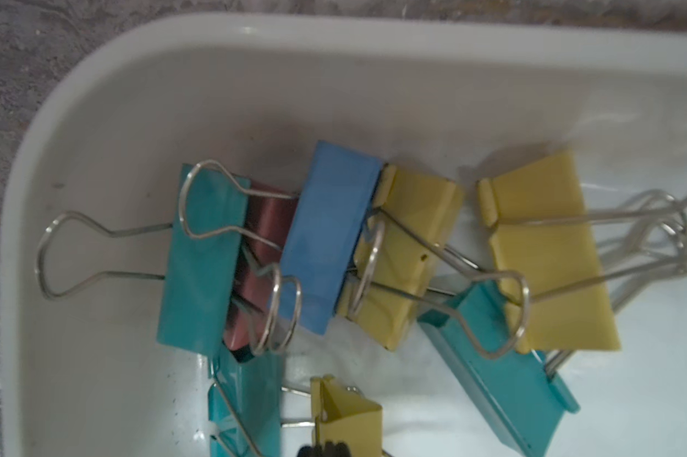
Q1. Looking at the picture, what's the actual width of the blue clip located at (345, 173)? Tell me briefly.
A1. About 19 mm, judging by the image.

Q2. The blue clip located at (345, 173) — depth? Tell me briefly.
A2. Its depth is about 105 mm.

Q3. how long the blue clip located at (345, 173) in real life
Tell me briefly.
A3. Somewhere around 43 mm.

Q4. Can you measure the teal clip located at (249, 381) to the yellow clip located at (550, 252)? Tell me briefly.
A4. Estimated: 98 mm.

